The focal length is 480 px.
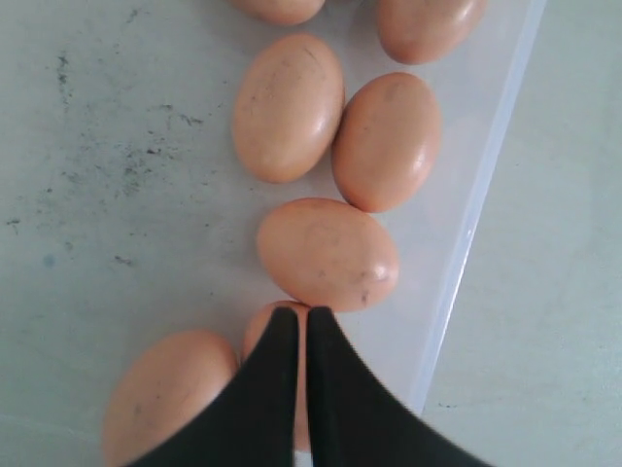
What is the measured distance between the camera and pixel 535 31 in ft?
0.785

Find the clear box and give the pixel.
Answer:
(439, 219)

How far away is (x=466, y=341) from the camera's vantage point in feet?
0.762

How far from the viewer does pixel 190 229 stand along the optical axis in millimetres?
203

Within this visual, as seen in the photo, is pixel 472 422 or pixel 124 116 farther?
pixel 472 422

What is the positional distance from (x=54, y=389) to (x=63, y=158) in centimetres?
9.2

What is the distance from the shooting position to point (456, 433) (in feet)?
0.760

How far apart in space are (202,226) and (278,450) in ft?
0.490

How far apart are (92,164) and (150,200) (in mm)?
26

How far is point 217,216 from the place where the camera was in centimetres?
20.6

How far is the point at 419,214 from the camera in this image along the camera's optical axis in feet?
0.743

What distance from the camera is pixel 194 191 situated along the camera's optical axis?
0.204 metres

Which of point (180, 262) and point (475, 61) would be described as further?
point (475, 61)

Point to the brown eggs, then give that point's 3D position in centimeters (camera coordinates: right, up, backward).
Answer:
[328, 255], at (0.7, -1.5, -17.5)

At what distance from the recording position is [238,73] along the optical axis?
0.683 feet

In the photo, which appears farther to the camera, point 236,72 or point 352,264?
point 236,72

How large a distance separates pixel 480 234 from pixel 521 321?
0.158ft

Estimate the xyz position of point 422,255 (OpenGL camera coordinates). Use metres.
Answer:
(0.053, -0.020, -0.227)

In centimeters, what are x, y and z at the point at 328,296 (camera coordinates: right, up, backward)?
(0.7, -3.1, -17.9)
